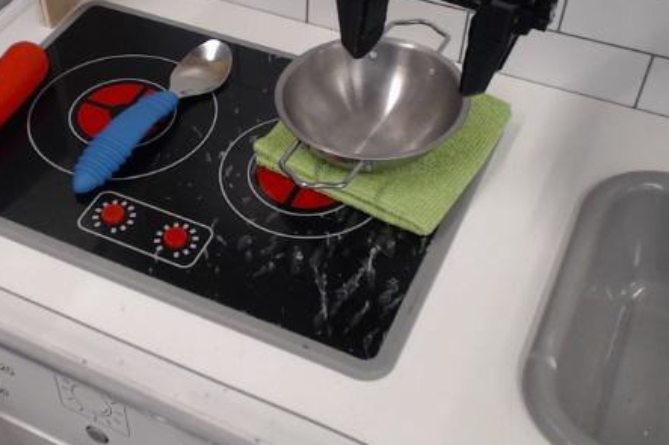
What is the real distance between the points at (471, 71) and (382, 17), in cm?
5.9
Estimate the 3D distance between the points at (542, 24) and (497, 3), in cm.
2.1
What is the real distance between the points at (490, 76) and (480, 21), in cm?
2.7
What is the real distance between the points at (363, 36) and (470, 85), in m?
0.05
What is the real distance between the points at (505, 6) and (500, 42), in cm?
1.6
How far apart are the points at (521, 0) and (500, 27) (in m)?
0.01
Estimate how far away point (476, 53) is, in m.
0.38
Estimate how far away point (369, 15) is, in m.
0.41
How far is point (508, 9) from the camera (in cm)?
36.0
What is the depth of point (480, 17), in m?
0.37
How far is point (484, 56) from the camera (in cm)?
37.9
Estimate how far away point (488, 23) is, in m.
0.37
